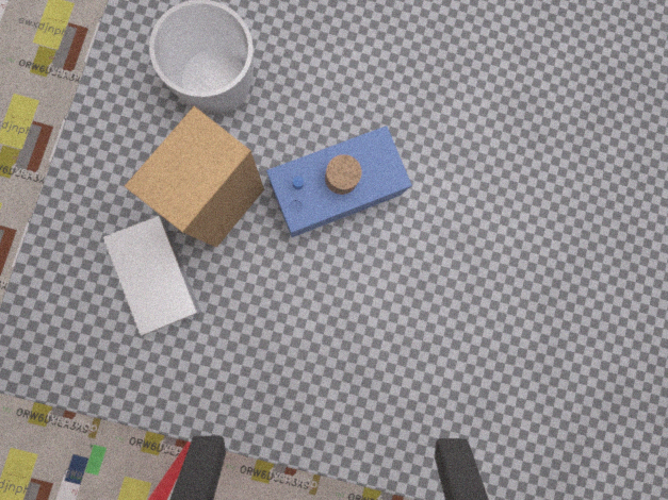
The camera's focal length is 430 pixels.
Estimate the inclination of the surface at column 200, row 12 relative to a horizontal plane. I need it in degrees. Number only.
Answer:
86
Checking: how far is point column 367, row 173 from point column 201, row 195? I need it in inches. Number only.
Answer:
8
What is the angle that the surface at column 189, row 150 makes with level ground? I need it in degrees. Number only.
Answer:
0
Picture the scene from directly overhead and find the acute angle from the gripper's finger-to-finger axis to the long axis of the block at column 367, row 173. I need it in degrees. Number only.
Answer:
22
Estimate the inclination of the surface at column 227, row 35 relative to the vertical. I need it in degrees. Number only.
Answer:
9
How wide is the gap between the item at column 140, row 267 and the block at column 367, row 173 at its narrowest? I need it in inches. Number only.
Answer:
5
